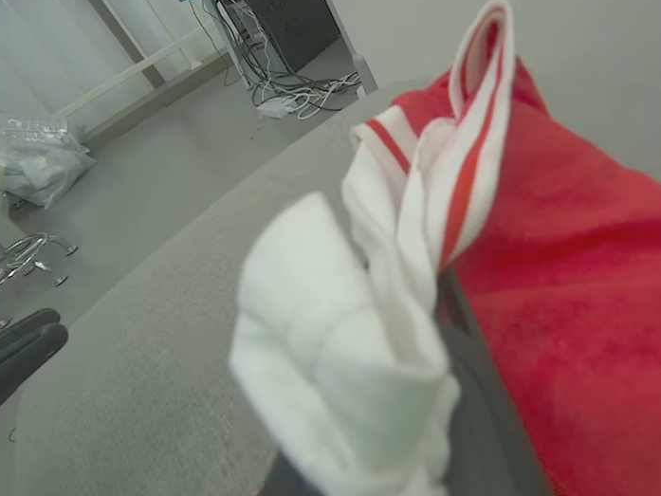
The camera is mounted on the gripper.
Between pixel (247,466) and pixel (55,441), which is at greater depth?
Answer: pixel (55,441)
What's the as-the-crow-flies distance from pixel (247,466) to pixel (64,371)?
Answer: approx. 19.7 cm
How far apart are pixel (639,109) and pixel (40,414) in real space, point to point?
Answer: approx. 44.8 cm
